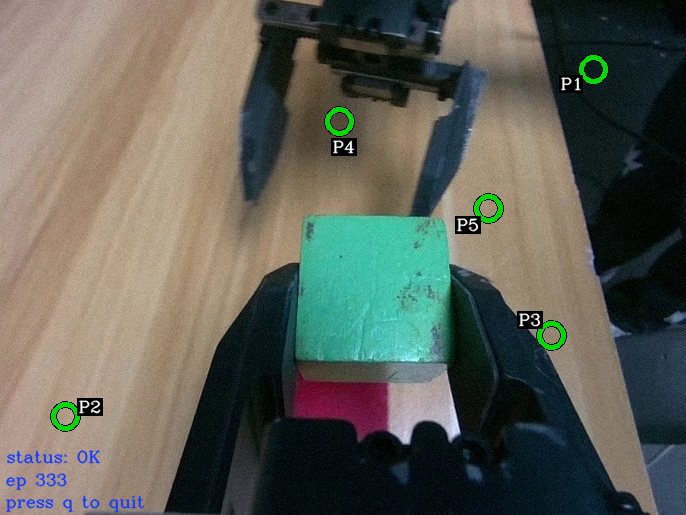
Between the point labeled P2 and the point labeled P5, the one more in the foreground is the point labeled P2.
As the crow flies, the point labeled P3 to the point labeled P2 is 25.5cm.
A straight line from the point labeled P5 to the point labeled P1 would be 146.0cm long.
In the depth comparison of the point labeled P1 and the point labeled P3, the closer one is the point labeled P3.
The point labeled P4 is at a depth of 31.2cm.
